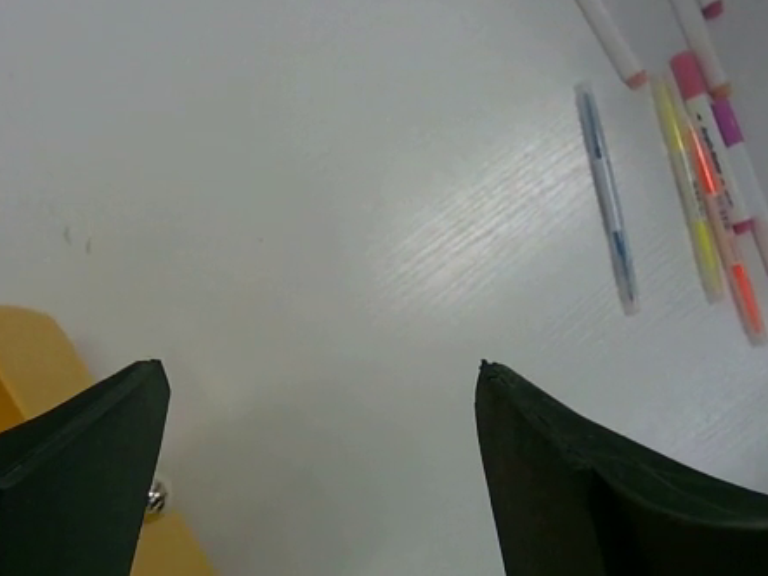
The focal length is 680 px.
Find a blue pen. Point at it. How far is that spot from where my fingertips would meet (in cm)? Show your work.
Where the fingertips would meet: at (313, 376), depth: about 14.9 cm
Blue pen: at (586, 104), depth: about 44.3 cm
Forward = object depth - fingertip depth = 44.3 - 14.9 = 29.4 cm
Right of the fingertips: about 16.5 cm
Down from the fingertips: about -14.1 cm
Total distance = sqrt(forward^2 + right^2 + down^2) = sqrt(29.4^2 + 16.5^2 + (-14.1)^2) = 36.5 cm
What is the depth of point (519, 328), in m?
0.437
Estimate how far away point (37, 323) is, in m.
0.332
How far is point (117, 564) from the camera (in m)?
0.121
